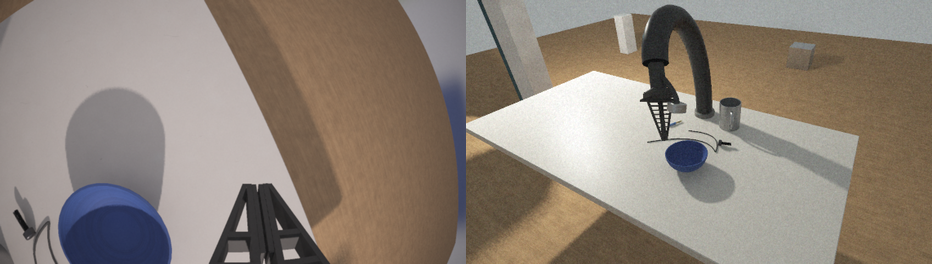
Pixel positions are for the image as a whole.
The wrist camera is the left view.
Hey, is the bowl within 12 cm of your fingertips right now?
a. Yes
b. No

b

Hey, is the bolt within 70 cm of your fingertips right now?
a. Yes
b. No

a

